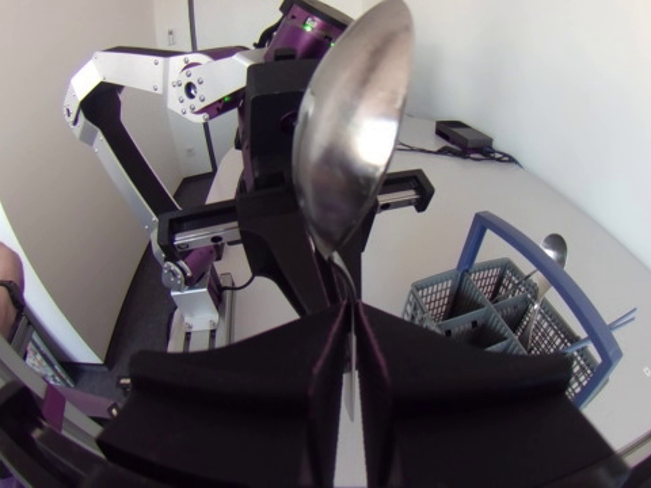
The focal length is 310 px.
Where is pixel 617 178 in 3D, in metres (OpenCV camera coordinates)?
(0.715, -0.154, 0.490)

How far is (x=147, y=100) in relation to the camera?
1904mm

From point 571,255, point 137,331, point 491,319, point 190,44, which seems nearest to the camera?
point 491,319

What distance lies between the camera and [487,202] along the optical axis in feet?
2.29

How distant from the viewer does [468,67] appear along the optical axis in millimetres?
1009

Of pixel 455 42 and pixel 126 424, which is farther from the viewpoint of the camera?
pixel 455 42

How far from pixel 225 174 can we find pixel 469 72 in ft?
3.36

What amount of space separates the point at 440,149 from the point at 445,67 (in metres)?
0.56

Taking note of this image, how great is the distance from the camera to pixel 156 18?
1.79m

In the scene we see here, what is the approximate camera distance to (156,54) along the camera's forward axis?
0.23 m

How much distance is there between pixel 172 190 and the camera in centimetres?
249.8

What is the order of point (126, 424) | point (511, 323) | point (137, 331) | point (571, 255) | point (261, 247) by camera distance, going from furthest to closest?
point (137, 331) > point (571, 255) > point (511, 323) > point (261, 247) > point (126, 424)

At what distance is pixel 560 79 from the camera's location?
588mm

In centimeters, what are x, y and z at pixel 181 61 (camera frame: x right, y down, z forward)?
(-13.5, -16.1, 22.1)

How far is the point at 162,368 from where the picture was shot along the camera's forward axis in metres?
0.04

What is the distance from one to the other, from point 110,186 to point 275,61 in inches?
70.44

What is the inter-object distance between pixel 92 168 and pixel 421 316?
167.8cm

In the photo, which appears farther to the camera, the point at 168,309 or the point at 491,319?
the point at 168,309

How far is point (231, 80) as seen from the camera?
20.7 centimetres

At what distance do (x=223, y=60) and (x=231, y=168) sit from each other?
822 mm

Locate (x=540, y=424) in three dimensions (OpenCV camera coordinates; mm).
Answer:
(29, 26, 29)

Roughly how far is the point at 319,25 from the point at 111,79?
0.27 metres

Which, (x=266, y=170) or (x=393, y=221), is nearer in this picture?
(x=266, y=170)
